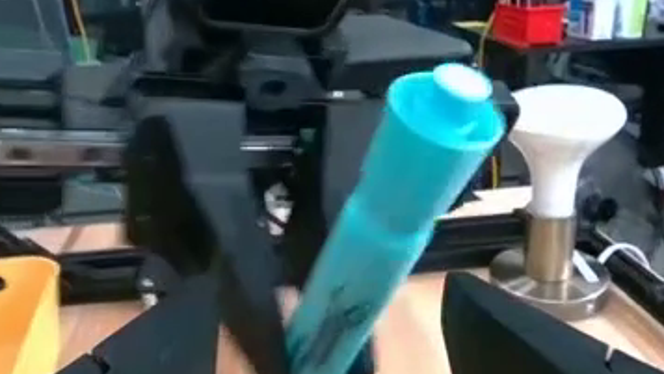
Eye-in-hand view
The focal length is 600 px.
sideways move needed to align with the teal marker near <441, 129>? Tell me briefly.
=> Looks like 1.3cm right.
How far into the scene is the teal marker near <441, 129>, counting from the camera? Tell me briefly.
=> Around 9.0cm.
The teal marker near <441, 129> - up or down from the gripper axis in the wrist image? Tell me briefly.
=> Up, in the image.
